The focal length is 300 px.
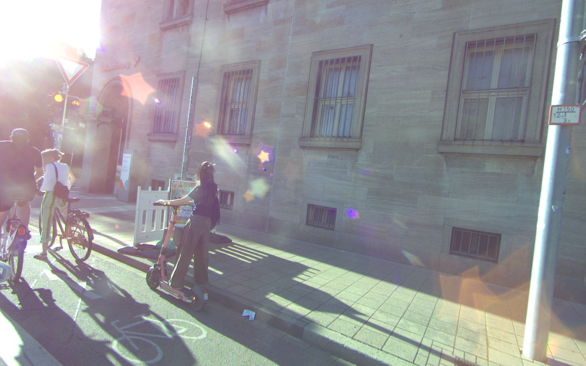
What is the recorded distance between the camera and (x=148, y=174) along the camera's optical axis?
1136 centimetres

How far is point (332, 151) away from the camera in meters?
7.51

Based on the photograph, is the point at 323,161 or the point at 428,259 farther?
the point at 323,161

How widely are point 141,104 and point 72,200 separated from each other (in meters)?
8.27

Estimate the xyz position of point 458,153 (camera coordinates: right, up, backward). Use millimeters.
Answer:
(3273, 722, -6004)

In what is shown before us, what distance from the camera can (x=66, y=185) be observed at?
486 centimetres

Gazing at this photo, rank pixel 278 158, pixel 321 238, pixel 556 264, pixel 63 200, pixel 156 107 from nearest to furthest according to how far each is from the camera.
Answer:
pixel 556 264 → pixel 63 200 → pixel 321 238 → pixel 278 158 → pixel 156 107

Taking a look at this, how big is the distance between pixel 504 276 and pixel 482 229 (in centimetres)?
87

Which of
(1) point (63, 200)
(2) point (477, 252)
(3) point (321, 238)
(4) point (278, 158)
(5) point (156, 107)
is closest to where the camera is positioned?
(1) point (63, 200)

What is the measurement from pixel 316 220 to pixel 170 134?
6.32 meters

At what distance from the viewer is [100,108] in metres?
13.6

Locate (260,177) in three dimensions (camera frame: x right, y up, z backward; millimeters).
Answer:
(-975, 390, -8605)

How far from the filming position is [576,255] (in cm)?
497

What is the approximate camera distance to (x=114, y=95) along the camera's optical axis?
1366 centimetres

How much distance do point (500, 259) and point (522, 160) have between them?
1795 mm

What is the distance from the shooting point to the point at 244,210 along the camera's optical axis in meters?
8.83

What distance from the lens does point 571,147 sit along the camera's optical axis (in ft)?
9.97

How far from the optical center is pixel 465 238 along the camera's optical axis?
239 inches

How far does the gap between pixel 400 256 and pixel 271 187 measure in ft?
12.4

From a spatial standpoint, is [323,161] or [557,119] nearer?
[557,119]

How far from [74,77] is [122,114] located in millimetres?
6665

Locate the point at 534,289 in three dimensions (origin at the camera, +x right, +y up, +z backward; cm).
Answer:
(423, -168, -531)
